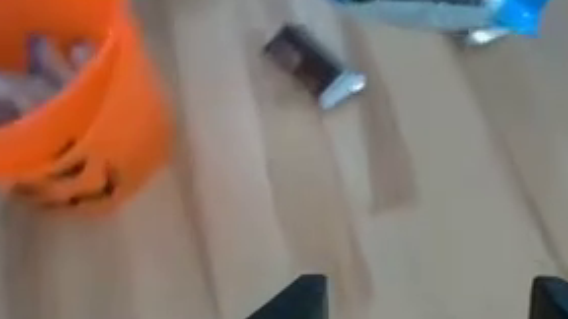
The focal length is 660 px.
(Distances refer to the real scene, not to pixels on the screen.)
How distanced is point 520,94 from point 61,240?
11.71 inches

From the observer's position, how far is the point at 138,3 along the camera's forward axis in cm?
51.5

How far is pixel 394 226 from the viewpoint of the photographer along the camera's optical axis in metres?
0.380

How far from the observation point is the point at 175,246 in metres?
0.405

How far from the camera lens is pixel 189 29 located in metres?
0.490

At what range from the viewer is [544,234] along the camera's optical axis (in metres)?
0.356

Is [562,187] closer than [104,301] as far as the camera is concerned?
Yes

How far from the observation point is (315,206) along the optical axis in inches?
15.65

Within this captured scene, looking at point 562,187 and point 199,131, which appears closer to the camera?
point 562,187

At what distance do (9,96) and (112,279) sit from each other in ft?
0.395

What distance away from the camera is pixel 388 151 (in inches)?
15.93

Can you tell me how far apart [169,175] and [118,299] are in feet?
0.271

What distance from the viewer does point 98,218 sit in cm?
42.7

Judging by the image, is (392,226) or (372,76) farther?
(372,76)

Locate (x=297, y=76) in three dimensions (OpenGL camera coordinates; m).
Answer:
(0.010, 0.054, -0.442)

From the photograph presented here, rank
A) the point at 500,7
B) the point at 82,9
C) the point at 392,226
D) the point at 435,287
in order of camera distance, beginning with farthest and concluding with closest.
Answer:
the point at 82,9 → the point at 392,226 → the point at 435,287 → the point at 500,7

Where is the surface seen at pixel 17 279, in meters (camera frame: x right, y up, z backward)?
(-0.157, -0.072, -0.418)

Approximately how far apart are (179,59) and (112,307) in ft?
0.580

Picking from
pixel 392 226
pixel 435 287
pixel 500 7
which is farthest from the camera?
pixel 392 226

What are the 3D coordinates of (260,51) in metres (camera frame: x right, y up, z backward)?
(-0.014, 0.073, -0.466)

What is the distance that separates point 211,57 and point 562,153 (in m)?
0.243

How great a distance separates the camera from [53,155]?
35.0 centimetres

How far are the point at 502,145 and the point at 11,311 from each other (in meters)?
0.307
